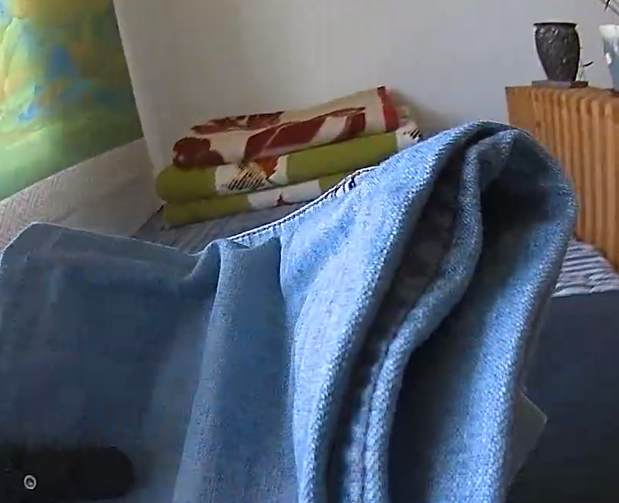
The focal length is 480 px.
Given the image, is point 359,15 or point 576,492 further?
point 359,15

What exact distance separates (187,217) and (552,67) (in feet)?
4.17

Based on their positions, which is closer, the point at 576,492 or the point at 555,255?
the point at 555,255

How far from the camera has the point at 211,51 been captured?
183.3 centimetres

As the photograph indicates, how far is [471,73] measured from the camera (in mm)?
1774

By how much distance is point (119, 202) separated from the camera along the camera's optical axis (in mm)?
1730

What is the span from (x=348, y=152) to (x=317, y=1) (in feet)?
2.41

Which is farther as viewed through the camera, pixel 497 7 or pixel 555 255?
pixel 497 7

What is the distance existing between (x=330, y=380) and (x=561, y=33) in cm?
143.8

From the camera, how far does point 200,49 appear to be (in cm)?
183.0

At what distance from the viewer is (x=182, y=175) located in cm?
161.5

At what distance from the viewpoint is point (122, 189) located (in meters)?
1.76

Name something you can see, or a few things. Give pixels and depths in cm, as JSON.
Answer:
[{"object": "dark cloth", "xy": [601, 416], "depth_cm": 31.7}, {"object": "vase", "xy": [555, 49], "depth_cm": 116.8}, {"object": "jeans", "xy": [377, 385], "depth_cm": 7.2}]

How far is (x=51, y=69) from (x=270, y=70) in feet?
2.81

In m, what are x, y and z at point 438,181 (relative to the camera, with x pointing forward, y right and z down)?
(0.084, 0.022, -0.013)

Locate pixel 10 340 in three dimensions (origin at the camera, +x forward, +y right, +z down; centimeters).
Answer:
(16.8, -12.5, 2.7)

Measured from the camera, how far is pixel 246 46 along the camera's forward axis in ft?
5.99

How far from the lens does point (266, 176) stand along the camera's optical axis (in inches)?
61.59
